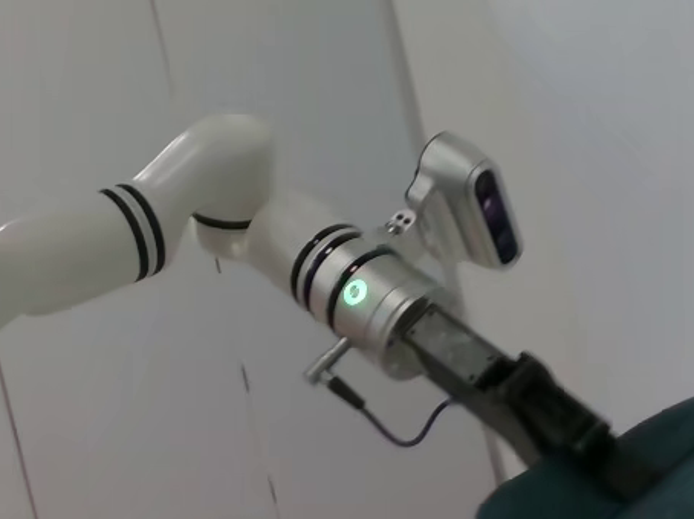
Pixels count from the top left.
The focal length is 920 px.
Question: How much distance separates the camera from the point at (48, 127), in m?
Answer: 1.52 m

Question: Okay, the point at (187, 351) versus the point at (548, 191): which one's closer to the camera?
Answer: the point at (548, 191)

Question: depth check: the point at (103, 451) beyond the point at (574, 22)? Yes or no?
Answer: yes

Question: Give me the depth of the point at (421, 390). (Unit: m)
Answer: 1.57 m

Question: Need depth of the point at (404, 5) from the camera. (Unit: m)
Answer: 1.49 m

Question: how far the point at (404, 5) from the point at (548, 191)
(Unit: m)
Answer: 0.52 m

